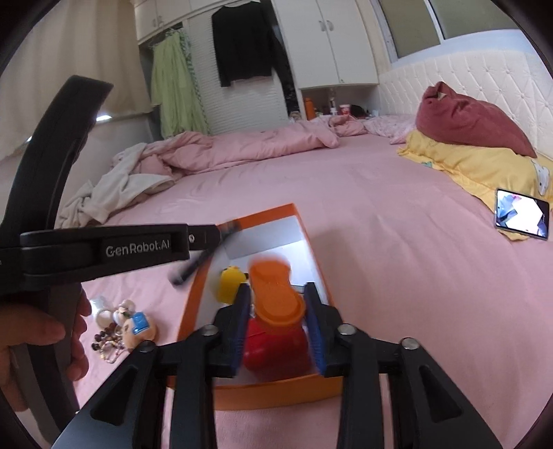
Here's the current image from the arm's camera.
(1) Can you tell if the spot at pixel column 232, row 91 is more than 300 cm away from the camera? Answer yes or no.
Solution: No
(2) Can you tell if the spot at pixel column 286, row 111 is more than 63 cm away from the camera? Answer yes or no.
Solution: Yes
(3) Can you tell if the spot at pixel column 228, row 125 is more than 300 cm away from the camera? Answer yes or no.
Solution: No
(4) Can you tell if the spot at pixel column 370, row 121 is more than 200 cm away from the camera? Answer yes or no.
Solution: No
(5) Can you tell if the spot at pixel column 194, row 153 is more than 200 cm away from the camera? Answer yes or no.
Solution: No
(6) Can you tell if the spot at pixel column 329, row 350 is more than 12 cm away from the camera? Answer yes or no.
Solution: No
